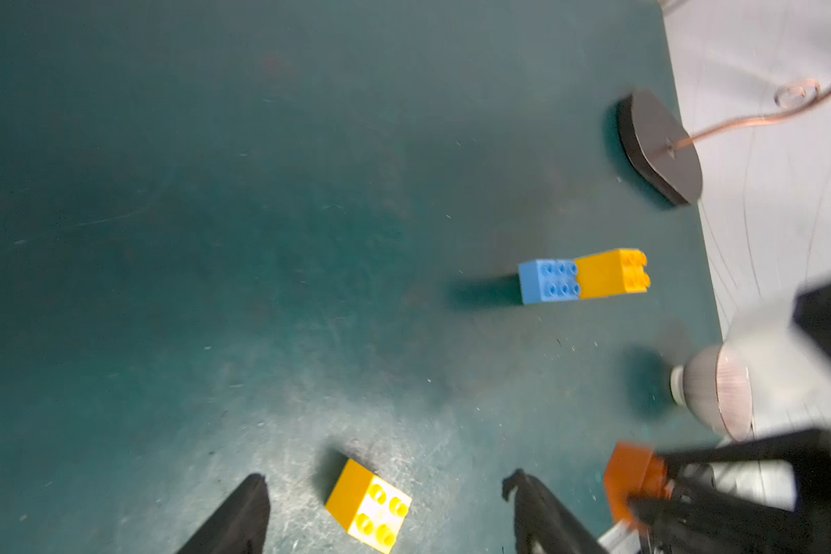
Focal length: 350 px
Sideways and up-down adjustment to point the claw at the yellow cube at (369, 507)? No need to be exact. left: 1 cm, then down: 10 cm
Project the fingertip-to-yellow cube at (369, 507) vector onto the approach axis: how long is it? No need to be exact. 7 cm
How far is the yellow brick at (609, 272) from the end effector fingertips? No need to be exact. 26 cm
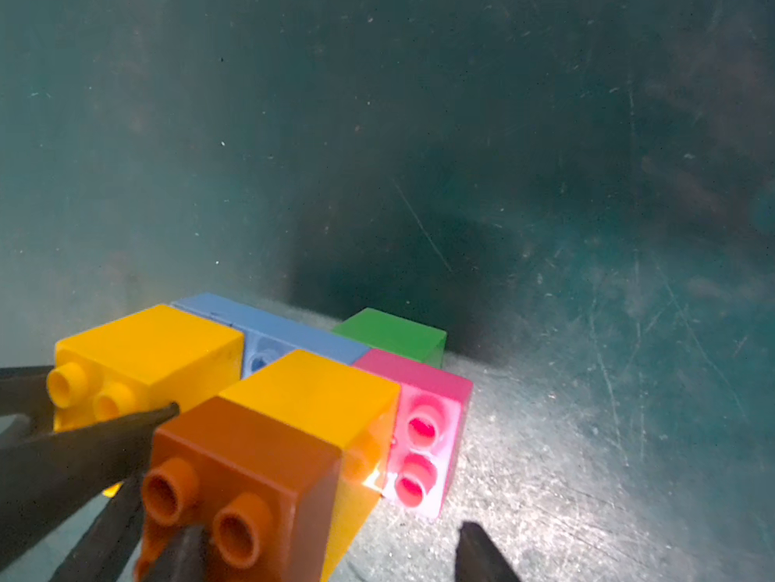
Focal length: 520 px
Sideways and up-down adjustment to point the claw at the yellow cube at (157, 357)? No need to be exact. left: 4 cm, then up: 1 cm
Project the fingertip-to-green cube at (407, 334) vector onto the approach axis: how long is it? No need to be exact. 7 cm
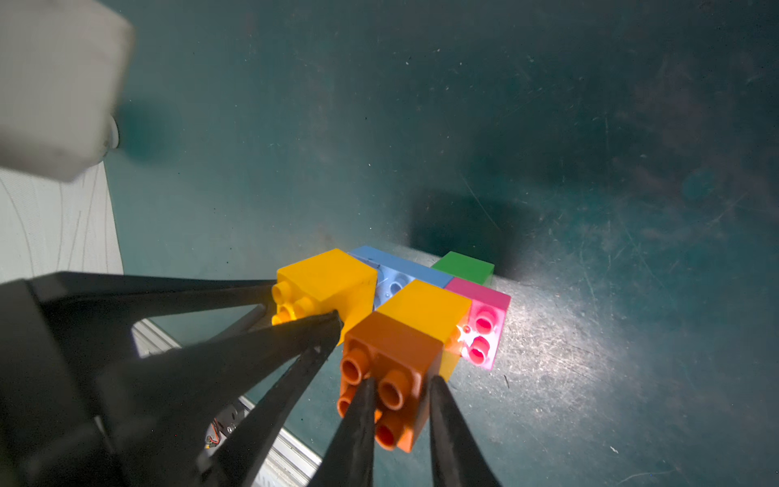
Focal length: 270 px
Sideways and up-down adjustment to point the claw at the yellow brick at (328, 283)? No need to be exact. left: 3 cm, then up: 1 cm
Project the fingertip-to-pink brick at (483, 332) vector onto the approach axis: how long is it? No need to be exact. 3 cm
